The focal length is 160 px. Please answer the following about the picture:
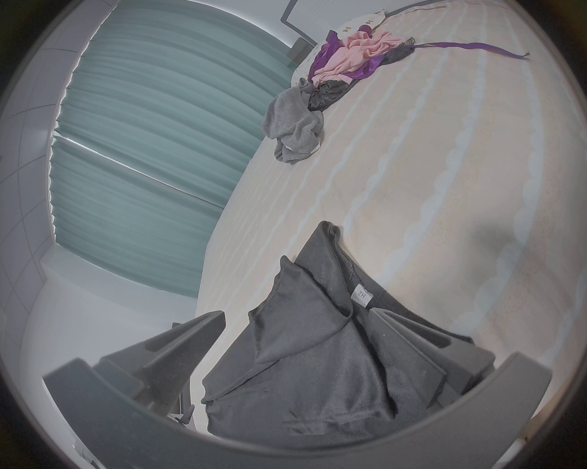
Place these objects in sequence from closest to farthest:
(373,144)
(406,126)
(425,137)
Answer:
(425,137)
(406,126)
(373,144)

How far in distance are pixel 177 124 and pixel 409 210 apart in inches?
66.81

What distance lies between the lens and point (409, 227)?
0.400 feet

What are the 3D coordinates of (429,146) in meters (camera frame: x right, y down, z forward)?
(0.141, -0.092, 0.119)

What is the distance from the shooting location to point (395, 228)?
0.133 meters

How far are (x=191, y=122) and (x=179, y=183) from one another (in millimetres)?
586

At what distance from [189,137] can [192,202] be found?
0.636 meters

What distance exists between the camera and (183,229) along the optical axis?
1.568m

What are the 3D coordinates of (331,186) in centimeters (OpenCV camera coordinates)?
(5.7, -7.2, 22.9)

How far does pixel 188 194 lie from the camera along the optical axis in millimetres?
1387

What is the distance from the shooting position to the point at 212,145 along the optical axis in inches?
48.07

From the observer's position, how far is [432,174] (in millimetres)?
113

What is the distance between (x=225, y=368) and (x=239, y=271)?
0.800 feet

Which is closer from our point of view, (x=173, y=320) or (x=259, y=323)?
(x=259, y=323)

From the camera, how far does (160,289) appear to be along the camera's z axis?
1.893m

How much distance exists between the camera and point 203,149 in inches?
47.67

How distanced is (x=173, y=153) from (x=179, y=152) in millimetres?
55

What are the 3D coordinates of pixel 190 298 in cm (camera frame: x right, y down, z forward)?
(-163.3, 100.6, 213.3)

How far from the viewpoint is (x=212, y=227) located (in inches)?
65.36

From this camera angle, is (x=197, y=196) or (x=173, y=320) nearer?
(x=197, y=196)

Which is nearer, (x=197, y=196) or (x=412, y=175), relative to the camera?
(x=412, y=175)

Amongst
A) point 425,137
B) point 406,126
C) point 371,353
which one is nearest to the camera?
point 371,353

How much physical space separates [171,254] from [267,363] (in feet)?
6.923
